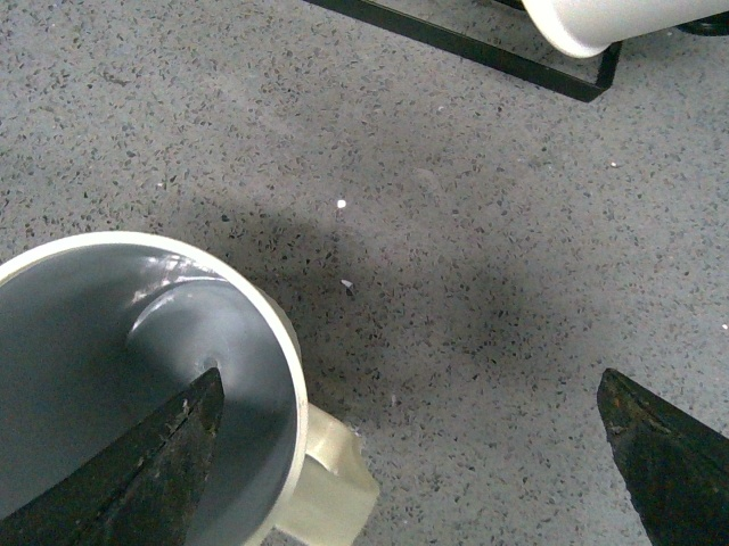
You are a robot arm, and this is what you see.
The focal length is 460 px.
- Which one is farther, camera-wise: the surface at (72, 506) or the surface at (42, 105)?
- the surface at (42, 105)
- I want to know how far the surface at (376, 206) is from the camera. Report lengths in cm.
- 20.7 centimeters
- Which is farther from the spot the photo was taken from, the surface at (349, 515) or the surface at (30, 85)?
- the surface at (30, 85)
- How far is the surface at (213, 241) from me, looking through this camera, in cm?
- 19.6 centimeters
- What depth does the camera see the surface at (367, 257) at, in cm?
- 20.4 centimeters
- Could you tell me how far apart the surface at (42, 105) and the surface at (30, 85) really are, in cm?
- 1.0 centimeters
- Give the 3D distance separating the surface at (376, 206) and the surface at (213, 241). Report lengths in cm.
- 7.3 centimeters
